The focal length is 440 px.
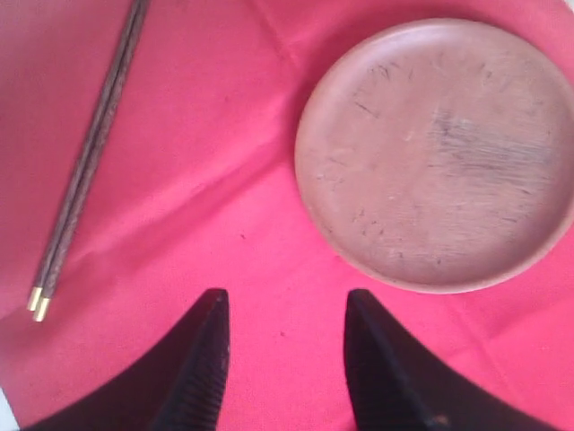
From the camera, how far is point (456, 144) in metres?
0.25

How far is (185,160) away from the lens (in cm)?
28.0

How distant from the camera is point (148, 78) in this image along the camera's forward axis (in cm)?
29.0

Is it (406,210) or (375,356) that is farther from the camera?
(406,210)

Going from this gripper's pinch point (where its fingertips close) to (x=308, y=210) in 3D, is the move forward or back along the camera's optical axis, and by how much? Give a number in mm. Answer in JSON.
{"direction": "forward", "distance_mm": 130}

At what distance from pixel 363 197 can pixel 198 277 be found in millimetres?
111

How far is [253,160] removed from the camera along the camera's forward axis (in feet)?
0.89

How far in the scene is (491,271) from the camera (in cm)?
23.1

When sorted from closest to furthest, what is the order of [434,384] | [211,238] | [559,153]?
[434,384]
[559,153]
[211,238]

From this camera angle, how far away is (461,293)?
0.24 meters

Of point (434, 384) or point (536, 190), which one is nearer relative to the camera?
point (434, 384)

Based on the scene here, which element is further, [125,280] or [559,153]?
[125,280]

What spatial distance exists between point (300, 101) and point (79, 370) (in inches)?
8.48

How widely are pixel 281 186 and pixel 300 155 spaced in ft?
0.08

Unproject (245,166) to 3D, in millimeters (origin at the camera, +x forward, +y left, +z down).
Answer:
(273, 25, -19)

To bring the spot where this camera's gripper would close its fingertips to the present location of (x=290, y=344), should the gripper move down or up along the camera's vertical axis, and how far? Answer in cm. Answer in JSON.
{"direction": "down", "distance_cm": 5.3}

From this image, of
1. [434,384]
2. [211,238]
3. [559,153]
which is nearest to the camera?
[434,384]

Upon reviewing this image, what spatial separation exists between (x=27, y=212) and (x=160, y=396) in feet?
0.90

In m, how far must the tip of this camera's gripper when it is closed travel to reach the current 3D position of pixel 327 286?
0.14

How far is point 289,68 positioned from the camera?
0.27m

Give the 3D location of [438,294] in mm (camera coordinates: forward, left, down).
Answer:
(244, -84, 53)

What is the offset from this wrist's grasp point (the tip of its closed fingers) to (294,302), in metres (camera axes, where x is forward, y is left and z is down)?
(0.138, -0.006, 0.029)

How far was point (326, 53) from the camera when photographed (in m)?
0.27

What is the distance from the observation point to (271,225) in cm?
26.6

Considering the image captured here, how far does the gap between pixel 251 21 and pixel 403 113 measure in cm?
11.3

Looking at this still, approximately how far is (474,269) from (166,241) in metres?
0.18

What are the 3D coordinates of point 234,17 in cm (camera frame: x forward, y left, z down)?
(28.3, 3.2, -11.5)
